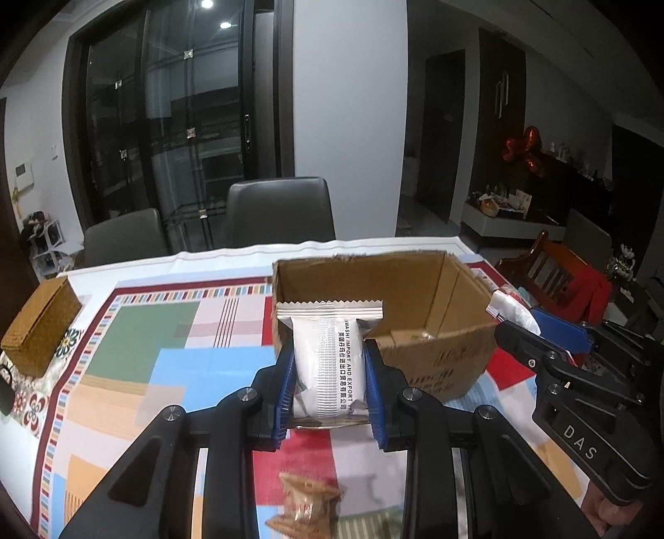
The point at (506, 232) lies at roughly 1.99 meters from the camera.
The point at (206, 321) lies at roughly 0.42 meters from the camera.
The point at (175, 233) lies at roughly 1.45 meters from the camera.
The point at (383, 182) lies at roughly 1.32 meters from the camera.
